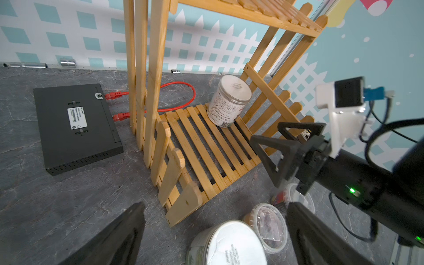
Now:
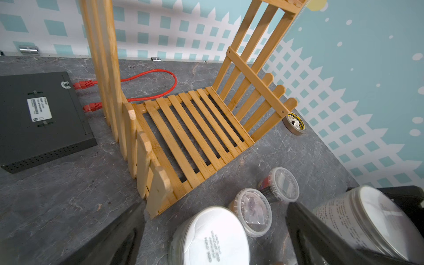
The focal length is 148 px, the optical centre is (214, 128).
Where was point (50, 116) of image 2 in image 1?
[86, 125]
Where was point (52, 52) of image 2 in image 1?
[86, 65]
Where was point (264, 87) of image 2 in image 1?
[281, 103]
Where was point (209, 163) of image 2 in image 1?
[224, 174]
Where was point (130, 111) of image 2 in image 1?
[167, 129]
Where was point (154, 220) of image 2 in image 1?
[173, 228]
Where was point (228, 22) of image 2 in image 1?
[245, 37]
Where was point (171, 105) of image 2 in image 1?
[189, 116]
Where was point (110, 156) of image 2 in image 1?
[134, 163]
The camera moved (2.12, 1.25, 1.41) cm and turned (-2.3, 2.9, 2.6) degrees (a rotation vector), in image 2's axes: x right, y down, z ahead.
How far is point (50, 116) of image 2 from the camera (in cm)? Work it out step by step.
Same point in image 1: (86, 125)
Lens distortion: small
Without the rotation = (86, 125) rotated by (2.3, -2.9, -2.6) degrees = (72, 125)
Parallax in x = 72 − 50 = 22 px
Pixels from centre = 72 − 214 = -142 px
Depth = (focal length × move right − pixels from centre × move ahead) / parallax = (148 × 2.12 − (-142) × 1.41) / 22 = (313.76 − (-200.22)) / 22 = 513.98 / 22 = 23.4 cm
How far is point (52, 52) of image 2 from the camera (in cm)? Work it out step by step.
Same point in image 1: (86, 65)
Lens distortion: small, but non-square pixels can throw off triangulation
Estimated depth ≈ 34.9 cm
